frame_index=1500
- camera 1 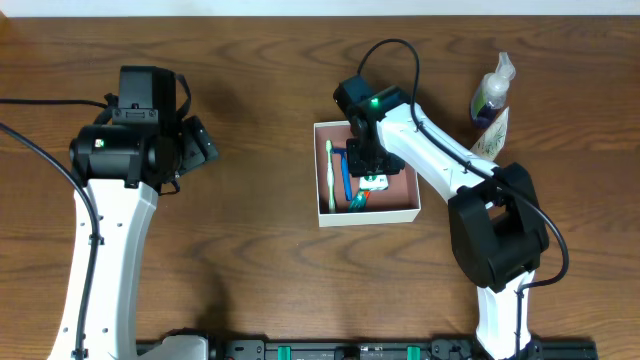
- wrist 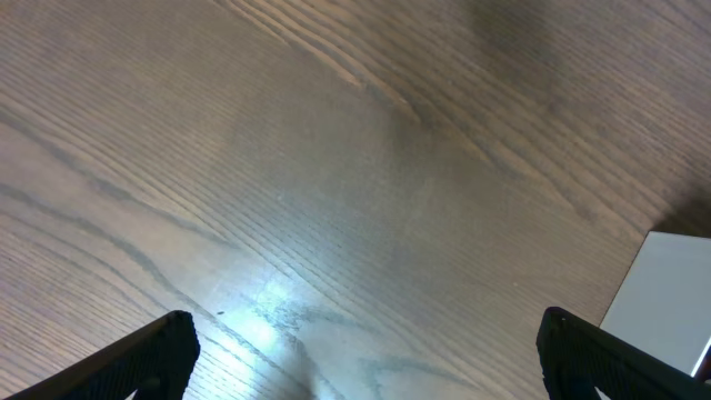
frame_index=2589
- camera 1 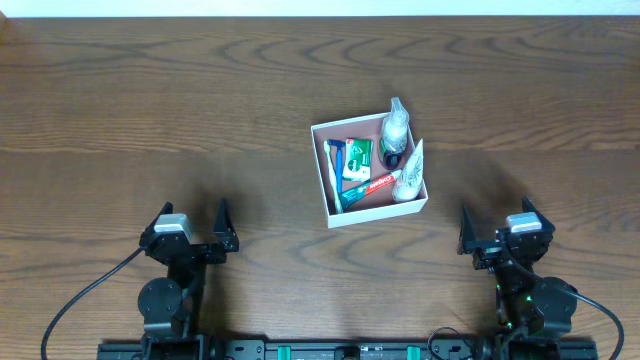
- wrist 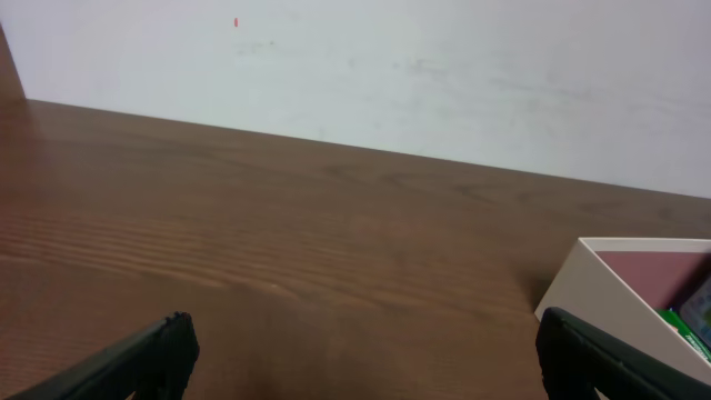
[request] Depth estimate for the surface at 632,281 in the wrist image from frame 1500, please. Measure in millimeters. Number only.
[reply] 312
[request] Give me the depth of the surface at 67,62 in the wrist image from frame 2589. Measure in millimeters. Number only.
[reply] 568
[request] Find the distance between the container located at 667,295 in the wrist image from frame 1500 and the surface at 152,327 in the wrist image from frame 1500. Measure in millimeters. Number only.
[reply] 345
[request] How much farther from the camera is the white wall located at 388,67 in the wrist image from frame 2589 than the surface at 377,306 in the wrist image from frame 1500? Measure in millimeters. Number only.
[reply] 222
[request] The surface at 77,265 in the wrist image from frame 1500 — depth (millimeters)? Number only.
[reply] 323
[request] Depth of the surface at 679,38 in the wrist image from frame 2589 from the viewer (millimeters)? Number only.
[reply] 513
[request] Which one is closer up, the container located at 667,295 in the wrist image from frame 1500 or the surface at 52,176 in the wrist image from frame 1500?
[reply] container located at 667,295 in the wrist image from frame 1500
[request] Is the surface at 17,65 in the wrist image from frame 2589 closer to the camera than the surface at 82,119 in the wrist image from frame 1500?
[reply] no
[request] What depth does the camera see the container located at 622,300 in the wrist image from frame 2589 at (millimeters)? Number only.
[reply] 246
